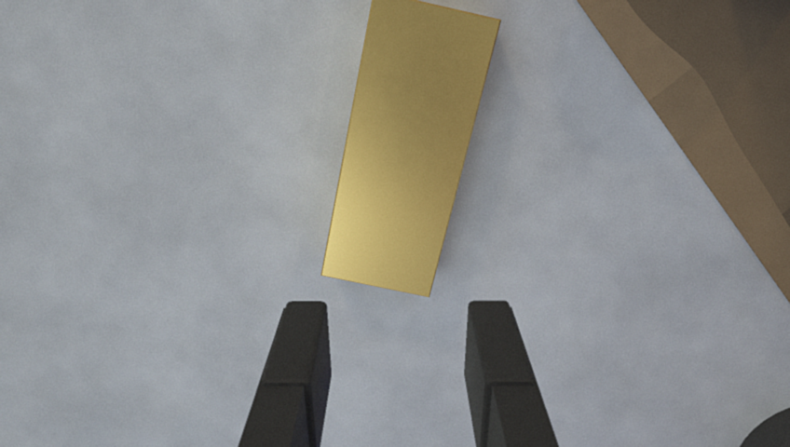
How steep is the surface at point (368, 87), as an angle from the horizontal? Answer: ~0°.
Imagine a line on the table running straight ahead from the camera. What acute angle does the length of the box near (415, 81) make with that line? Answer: ~9°.
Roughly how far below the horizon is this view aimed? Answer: ~71°.
